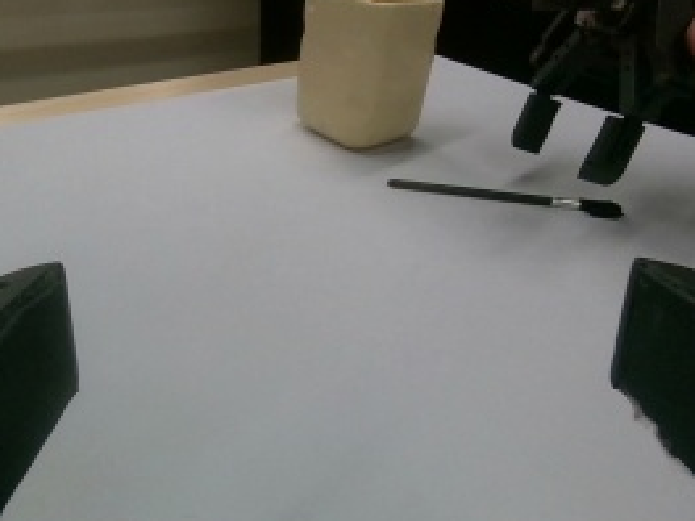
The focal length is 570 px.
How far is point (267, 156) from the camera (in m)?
0.420
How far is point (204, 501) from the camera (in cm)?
18.8
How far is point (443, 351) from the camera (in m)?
0.260
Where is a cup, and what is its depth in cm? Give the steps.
Position in the image: (367, 53)
Opposite edges: (302, 59), (427, 73)
Apparent span = √((427 − 302)² + (73 − 59)²) = 126 px
Real span ≈ 9.6 cm
Distance from the camera = focal length × real span ÷ apparent span = 570 × 9.6 ÷ 126 = 43.4 cm
